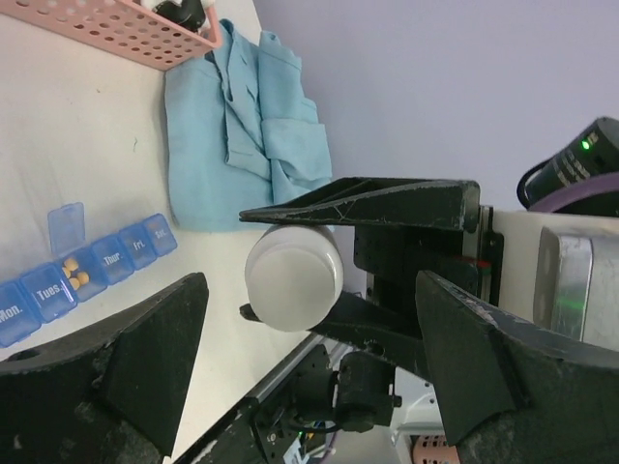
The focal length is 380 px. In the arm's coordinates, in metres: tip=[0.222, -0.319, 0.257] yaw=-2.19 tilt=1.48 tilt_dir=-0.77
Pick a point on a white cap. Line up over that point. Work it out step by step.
White cap: at (293, 275)
Going straight down, the gripper lands at: (5, 351)
Offset right in the picture ≈ 0.009 m
Offset up in the picture ≈ 0.008 m
Picture right, in the arm's axes = (cos(yaw), sin(yaw)) = (cos(-2.19), sin(-2.19)) = (-0.580, -0.814)
Picture up, in the arm's axes = (-sin(yaw), cos(yaw)) = (0.814, -0.580)
Move = offset right × picture right + offset up × picture up = 0.009 × (-0.580, -0.814) + 0.008 × (0.814, -0.580) = (0.001, -0.012) m
New position = tip + move = (0.222, -0.319) + (0.001, -0.012) = (0.223, -0.331) m
Distance to move = √(0.001² + (-0.012)²) = 0.012 m
Lined up already (within 0.02 m)? 0.012 < 0.02, so yes
